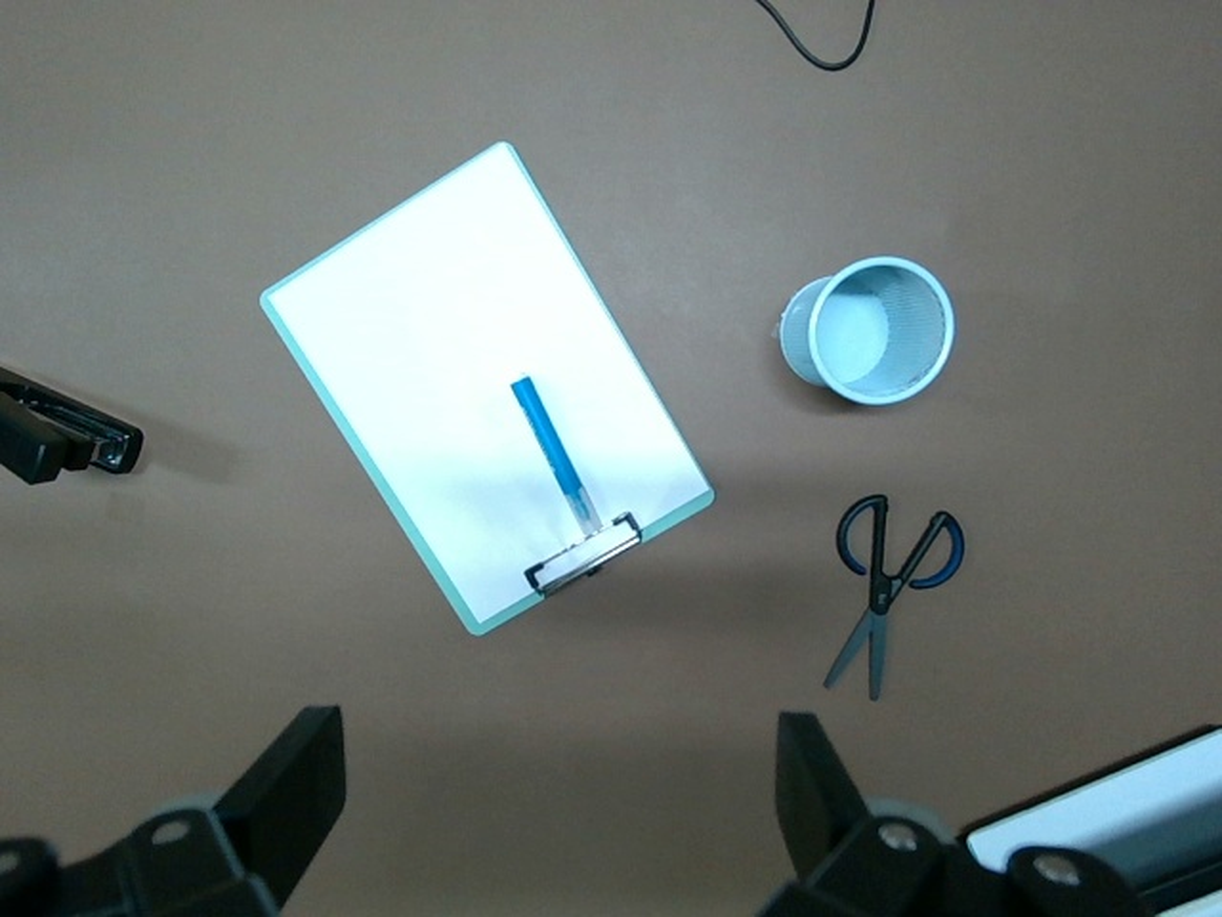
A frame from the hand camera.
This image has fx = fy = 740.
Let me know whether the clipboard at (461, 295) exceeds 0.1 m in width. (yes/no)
Yes.

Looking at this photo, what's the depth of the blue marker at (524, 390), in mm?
544 mm.

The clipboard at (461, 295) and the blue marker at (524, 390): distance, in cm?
8.7 cm.

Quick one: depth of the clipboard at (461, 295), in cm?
55.1 cm.

